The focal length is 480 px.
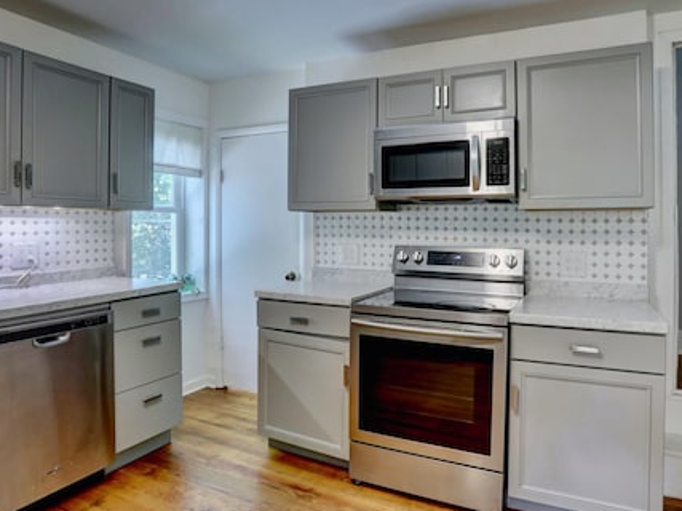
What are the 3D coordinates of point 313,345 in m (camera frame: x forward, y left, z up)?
(2.59, 0.13, -0.47)

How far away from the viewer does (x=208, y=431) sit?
3143mm

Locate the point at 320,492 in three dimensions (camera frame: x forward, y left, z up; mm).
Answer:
(2427, 90, -1143)

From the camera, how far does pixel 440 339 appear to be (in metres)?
2.19

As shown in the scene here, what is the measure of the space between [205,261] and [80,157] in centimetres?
142

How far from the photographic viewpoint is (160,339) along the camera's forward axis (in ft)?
9.22

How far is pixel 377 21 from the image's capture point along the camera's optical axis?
100 inches

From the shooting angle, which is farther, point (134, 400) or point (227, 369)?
point (227, 369)

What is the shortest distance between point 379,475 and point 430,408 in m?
0.44

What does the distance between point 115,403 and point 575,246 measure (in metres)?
2.53

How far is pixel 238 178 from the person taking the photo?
3767mm

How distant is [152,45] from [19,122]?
41.5 inches

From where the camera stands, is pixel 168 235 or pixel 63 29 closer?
pixel 63 29

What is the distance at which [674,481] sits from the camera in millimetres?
2252

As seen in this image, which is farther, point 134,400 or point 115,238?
point 115,238

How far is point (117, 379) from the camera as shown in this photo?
2.59m

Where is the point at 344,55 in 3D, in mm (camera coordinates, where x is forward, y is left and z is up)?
(3090, -28, 1328)

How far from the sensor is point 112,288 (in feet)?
8.81

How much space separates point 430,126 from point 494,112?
0.33m

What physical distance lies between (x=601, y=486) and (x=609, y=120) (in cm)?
160

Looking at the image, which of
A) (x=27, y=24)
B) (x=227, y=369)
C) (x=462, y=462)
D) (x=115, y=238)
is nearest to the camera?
(x=462, y=462)

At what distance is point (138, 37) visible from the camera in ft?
9.67

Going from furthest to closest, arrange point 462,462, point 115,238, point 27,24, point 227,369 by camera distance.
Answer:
point 227,369 > point 115,238 > point 27,24 > point 462,462
